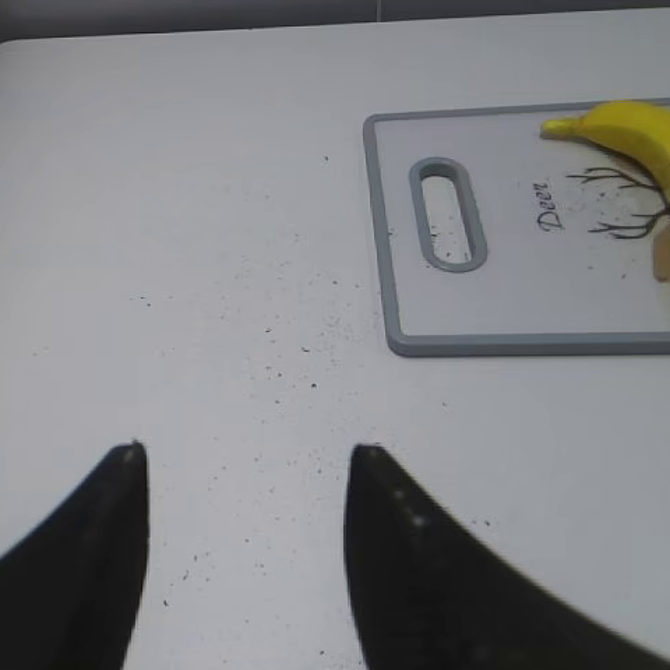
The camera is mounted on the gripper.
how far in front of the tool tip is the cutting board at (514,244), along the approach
0.324 metres
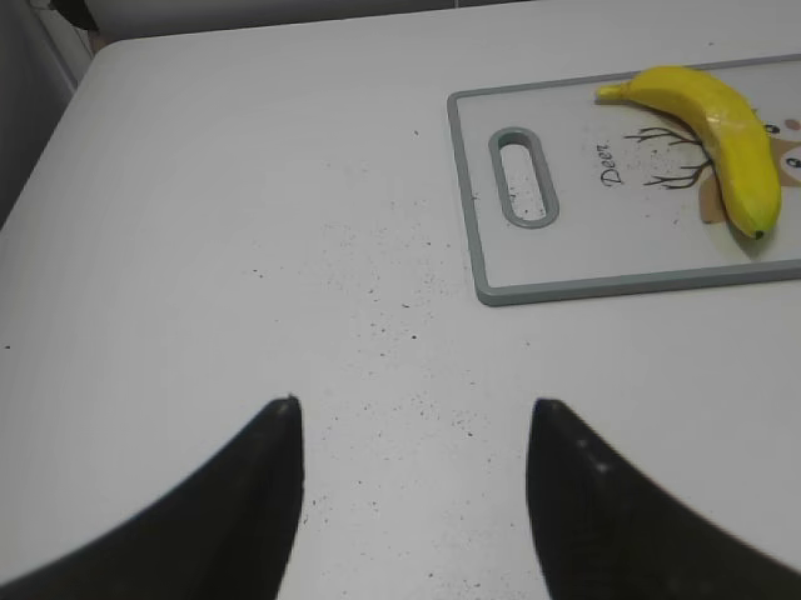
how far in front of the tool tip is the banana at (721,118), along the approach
0.351 metres
